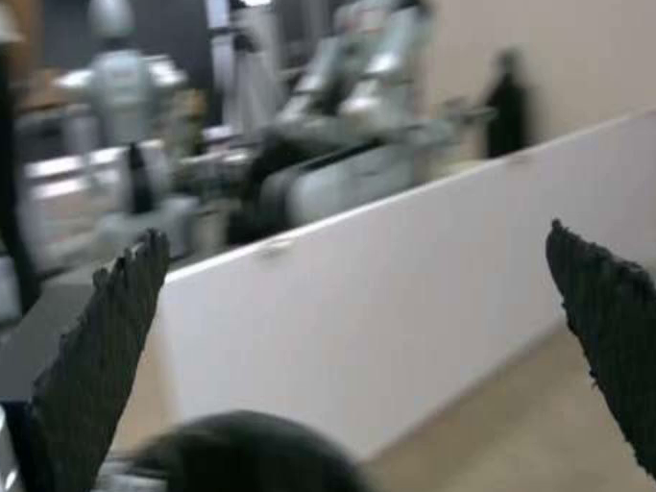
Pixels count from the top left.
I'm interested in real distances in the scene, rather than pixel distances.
* **the point at 97,109 / the point at 502,444 distance:** 2.307 m
* **the point at 439,61 / the point at 490,356 distance:** 1.516 m
* **the point at 509,23 / the point at 235,367 distance:** 1.775 m
* **the point at 235,367 camera distance:** 0.786 m
